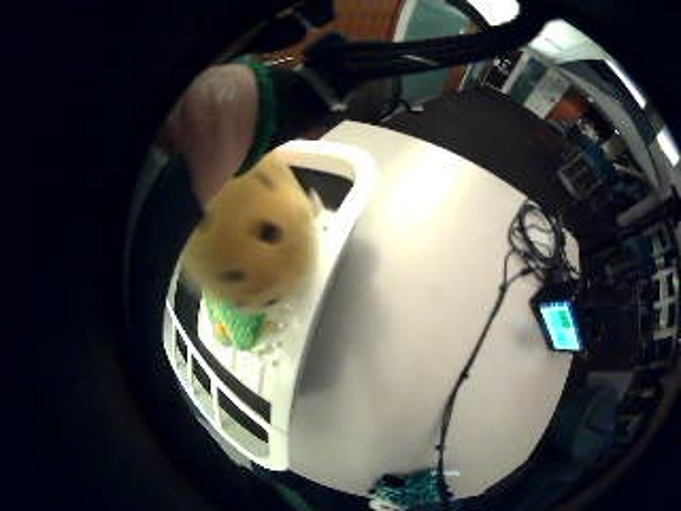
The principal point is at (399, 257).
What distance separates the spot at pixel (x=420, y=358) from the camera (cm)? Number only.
21.6
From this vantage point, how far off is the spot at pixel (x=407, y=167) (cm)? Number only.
34.0
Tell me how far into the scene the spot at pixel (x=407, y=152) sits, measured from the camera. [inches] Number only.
14.1
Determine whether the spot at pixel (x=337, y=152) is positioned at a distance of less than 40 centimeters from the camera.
Yes.
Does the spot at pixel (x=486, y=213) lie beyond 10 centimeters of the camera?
Yes.
